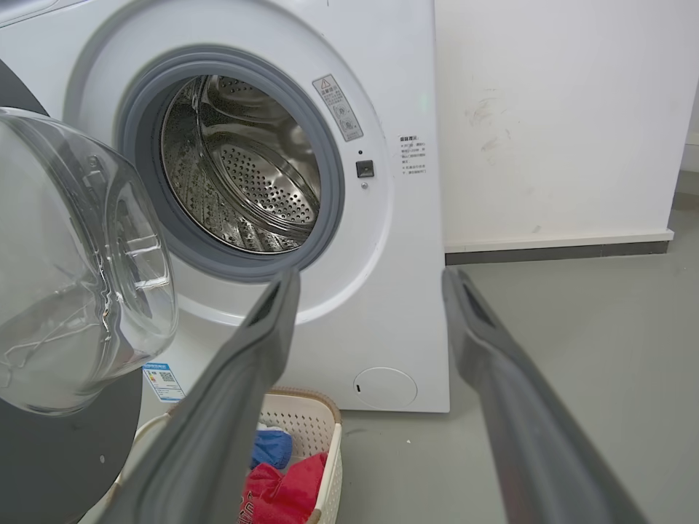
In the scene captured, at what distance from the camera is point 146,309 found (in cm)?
33.2

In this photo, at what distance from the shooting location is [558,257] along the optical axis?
1.077m

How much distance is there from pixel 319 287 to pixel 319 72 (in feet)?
1.006

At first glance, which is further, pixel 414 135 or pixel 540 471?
pixel 414 135

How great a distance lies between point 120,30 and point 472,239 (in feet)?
3.176

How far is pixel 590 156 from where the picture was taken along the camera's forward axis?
92.9 centimetres

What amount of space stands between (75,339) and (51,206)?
0.331ft

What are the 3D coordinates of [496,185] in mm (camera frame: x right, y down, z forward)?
(423, -223, 1017)

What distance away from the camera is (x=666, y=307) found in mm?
815

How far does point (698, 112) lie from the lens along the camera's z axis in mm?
1152

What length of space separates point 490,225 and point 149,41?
0.939m

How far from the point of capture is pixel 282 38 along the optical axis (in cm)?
41.3

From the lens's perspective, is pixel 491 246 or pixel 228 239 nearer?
pixel 228 239

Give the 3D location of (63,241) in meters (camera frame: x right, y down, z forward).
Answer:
(-0.211, -0.015, 0.269)

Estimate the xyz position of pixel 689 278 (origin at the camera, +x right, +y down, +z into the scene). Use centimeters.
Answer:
(89.8, 4.4, 88.7)

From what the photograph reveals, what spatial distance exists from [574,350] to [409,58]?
701mm

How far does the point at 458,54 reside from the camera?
2.898 ft

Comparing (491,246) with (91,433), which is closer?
(91,433)

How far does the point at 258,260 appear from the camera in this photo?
1.977 ft

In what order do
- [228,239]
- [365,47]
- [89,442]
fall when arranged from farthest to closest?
[228,239] > [365,47] > [89,442]

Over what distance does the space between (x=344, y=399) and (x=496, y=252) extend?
70.1cm

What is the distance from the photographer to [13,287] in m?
0.244

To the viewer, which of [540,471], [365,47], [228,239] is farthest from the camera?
[228,239]
